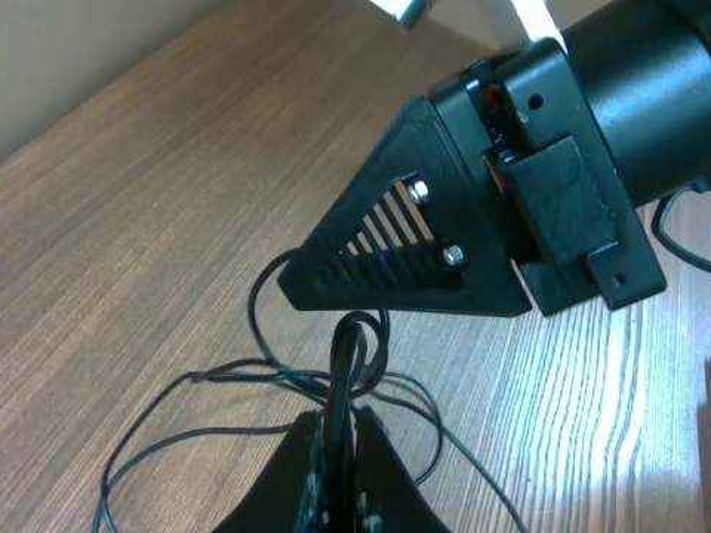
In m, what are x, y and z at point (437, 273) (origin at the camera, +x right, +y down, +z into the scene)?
(0.026, 0.002, 0.154)

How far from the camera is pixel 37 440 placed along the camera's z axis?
32.7 centimetres

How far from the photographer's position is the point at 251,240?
462mm

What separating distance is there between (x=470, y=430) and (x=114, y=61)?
1.791 feet

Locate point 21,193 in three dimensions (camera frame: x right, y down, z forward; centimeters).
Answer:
(-30.5, -6.7, 42.6)

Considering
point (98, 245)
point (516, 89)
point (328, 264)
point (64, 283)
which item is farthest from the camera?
point (98, 245)

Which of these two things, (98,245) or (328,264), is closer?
(328,264)

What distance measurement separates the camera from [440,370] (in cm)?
43.7

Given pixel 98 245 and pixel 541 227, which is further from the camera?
pixel 98 245

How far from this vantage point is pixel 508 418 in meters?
0.43

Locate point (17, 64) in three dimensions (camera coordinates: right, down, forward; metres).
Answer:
(-0.308, -0.184, 0.424)

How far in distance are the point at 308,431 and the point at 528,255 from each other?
0.09 meters

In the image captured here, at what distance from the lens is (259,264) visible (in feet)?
1.48

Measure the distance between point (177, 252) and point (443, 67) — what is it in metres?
0.49

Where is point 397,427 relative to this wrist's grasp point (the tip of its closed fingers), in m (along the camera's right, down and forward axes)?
(0.039, 0.099, 0.304)

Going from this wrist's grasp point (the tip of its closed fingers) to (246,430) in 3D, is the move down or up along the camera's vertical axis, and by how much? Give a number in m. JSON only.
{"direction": "down", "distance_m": 0.092}

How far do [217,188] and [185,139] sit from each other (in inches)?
2.92

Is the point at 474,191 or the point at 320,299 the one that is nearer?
the point at 474,191

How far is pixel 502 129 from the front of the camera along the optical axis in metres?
0.13

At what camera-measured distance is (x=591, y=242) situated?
0.410 feet

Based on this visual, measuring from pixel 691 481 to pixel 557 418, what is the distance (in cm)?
13.5

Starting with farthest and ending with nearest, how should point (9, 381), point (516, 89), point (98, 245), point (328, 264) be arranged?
point (98, 245)
point (9, 381)
point (328, 264)
point (516, 89)

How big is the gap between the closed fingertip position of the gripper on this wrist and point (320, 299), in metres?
0.08

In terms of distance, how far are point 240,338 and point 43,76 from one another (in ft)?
1.07

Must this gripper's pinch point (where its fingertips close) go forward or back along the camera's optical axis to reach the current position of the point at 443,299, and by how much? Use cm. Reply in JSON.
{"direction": "forward", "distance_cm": 5.8}

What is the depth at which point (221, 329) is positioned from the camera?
40.6 cm

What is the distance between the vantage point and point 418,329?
45.6cm
